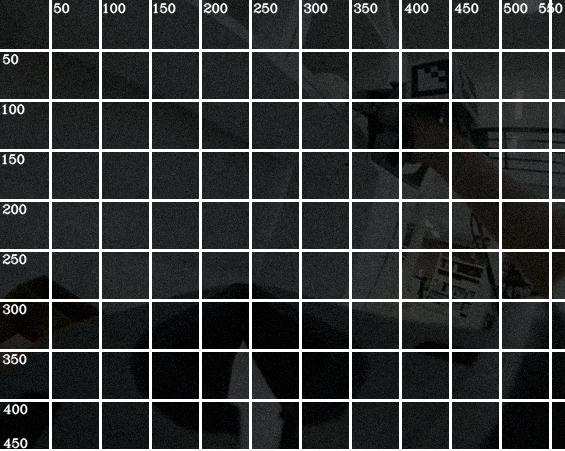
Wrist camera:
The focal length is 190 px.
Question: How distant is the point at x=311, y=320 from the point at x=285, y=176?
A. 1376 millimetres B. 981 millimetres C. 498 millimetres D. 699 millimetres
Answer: C

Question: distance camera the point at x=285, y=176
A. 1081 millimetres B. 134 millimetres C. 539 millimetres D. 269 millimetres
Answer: C

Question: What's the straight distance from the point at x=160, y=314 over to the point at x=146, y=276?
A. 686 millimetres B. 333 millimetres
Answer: B

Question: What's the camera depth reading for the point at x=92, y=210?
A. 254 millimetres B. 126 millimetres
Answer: A

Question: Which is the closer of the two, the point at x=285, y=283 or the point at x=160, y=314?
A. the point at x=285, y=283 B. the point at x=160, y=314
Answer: B

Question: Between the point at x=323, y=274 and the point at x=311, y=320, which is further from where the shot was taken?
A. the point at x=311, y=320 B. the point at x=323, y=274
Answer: B

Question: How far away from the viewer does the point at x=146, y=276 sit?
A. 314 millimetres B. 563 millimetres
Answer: A

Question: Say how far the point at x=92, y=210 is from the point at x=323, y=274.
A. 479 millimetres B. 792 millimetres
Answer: A

